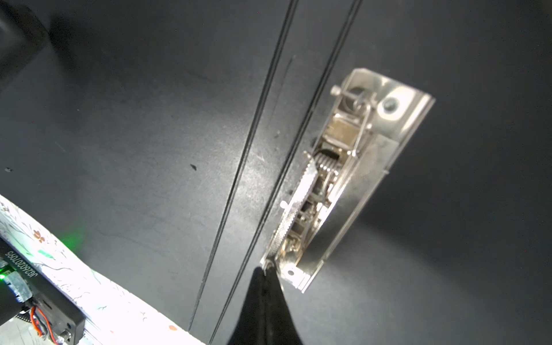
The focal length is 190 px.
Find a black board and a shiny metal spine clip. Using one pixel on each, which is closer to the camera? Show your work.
Black board: at (44, 304), depth ≈ 22.6 cm
Shiny metal spine clip: at (343, 178), depth ≈ 7.7 cm
Compare the depths: 7.7 < 22.6
Closer: shiny metal spine clip
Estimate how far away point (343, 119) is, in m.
0.074
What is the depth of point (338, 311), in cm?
10.4
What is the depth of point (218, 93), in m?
0.087
